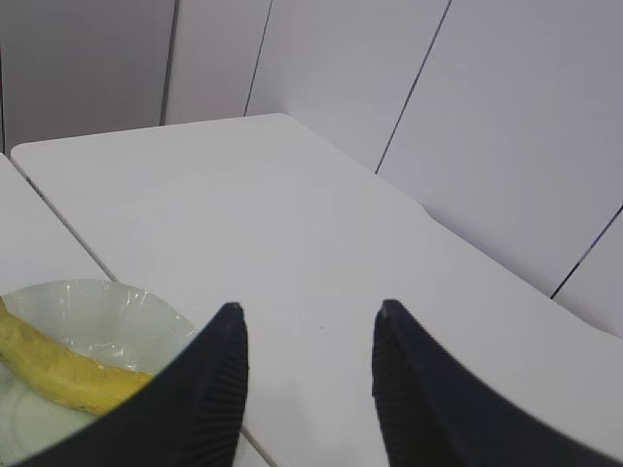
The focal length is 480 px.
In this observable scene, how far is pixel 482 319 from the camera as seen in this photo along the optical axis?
69.9 cm

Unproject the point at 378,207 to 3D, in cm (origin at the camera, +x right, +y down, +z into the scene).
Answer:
(12.2, -1.3, 89.3)

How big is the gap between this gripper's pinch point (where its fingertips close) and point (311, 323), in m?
0.486

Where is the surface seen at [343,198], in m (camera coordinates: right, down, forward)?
(0.056, -0.029, 0.882)

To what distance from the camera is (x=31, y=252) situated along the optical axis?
1.838 feet

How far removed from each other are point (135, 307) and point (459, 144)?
621 mm

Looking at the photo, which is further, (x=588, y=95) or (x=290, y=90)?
(x=290, y=90)

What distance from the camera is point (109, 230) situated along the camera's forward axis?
632 mm

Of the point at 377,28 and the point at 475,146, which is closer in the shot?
the point at 475,146

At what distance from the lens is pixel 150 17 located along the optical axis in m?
1.322

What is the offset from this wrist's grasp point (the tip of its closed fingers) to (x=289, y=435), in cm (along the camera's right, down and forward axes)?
(-2.1, 18.8, 34.2)

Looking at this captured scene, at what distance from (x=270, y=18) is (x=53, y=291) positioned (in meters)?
0.873

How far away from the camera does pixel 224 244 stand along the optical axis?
2.207 ft

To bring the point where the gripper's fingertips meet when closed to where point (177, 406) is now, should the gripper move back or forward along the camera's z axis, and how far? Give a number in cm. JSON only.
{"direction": "back", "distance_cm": 4.7}

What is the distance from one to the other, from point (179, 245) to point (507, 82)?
1.878 feet

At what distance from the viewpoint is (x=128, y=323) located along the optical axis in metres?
0.478

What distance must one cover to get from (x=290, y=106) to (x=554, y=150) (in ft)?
1.996

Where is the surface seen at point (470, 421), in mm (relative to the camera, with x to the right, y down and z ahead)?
(23, 30, 69)

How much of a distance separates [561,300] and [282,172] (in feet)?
1.730

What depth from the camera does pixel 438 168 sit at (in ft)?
2.957

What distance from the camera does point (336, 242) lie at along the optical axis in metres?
0.757

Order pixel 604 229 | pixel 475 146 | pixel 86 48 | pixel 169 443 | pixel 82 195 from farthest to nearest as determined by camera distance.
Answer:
1. pixel 86 48
2. pixel 475 146
3. pixel 604 229
4. pixel 82 195
5. pixel 169 443

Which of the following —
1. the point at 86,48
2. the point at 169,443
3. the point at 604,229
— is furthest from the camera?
the point at 86,48

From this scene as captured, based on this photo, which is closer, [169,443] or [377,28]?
[169,443]

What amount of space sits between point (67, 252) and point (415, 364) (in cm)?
58.2

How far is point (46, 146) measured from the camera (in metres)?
0.749

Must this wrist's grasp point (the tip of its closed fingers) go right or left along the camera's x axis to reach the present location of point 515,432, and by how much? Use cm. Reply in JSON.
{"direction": "right", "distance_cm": 2.9}
